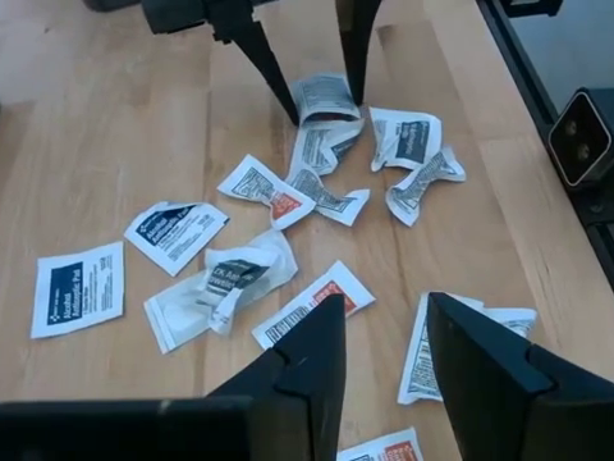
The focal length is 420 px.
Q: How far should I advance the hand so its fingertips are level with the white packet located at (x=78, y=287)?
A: For the fingertips to be even with the white packet located at (x=78, y=287), the arm must advance 4.7 in.
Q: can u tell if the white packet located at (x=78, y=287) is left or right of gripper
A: To line up with the white packet located at (x=78, y=287), the gripper must shift left.
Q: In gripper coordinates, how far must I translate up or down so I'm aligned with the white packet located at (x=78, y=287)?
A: The gripper's vertical error to the white packet located at (x=78, y=287), expressed in its own frame, is 2.2 in down.
